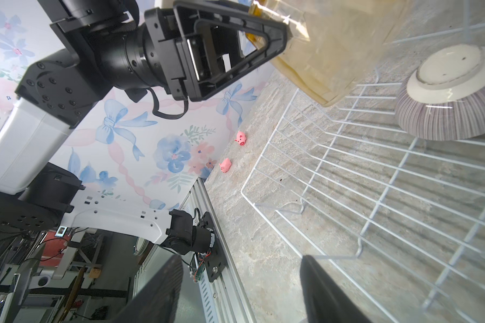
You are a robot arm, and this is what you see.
Q: In a straight line, how far is the dish rack seen at (393,204) from the fingertips (metres)? Just the number.
A: 0.266
